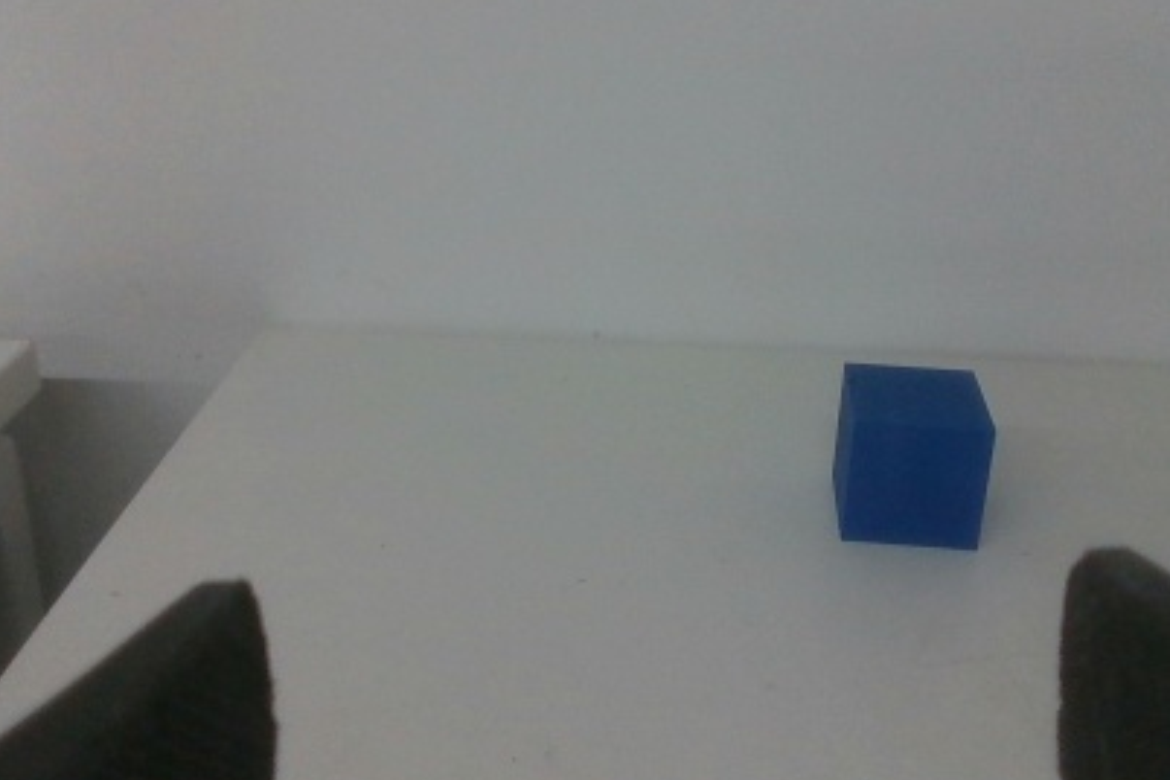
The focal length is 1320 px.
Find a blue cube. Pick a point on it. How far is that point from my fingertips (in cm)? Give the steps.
Where the fingertips would meet: pixel (680, 666), depth ≈ 11.9 cm
Blue cube: pixel (912, 464), depth ≈ 48.4 cm
Ahead = object depth − fingertip depth = 48.4 − 11.9 = 36.5 cm
Right of the fingertips ≈ 9.7 cm
Down from the fingertips ≈ 2.1 cm
Straight-line distance = √(ahead² + right² + down²) = √(36.5² + 9.7² + 2.1²) = 37.8 cm
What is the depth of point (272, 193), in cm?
64.7
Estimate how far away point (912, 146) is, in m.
0.619
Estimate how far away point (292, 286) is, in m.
0.669
